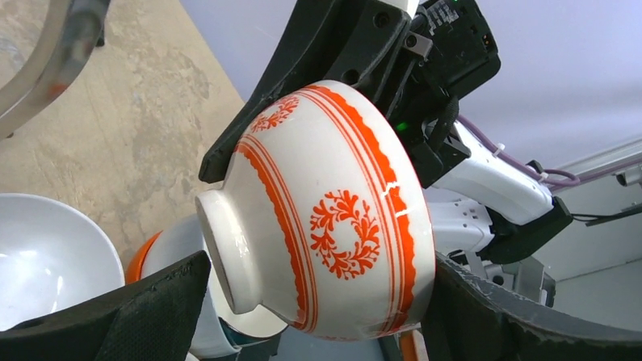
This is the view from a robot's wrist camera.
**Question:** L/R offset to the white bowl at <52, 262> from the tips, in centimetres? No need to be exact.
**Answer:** left: 19

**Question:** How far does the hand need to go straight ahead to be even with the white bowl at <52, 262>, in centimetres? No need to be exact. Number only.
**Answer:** 5

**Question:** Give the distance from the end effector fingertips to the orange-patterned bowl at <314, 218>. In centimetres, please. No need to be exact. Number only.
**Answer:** 5

